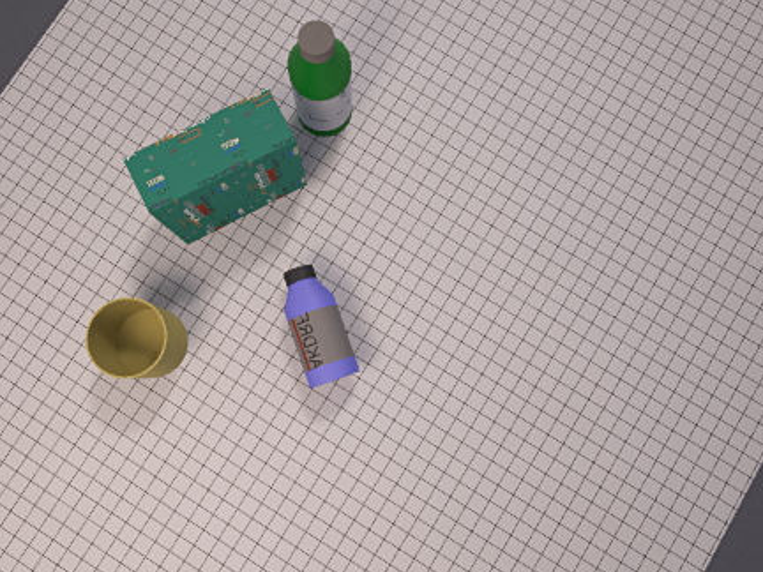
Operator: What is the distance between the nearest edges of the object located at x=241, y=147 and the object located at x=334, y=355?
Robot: 8 cm
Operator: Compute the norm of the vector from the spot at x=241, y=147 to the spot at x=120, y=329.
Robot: 22 cm
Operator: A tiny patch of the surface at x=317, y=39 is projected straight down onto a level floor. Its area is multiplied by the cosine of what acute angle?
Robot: 0°
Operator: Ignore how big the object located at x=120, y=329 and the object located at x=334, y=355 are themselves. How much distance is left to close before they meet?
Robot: 10 cm
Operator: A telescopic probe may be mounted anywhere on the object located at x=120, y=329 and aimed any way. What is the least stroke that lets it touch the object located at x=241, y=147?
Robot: 7 cm
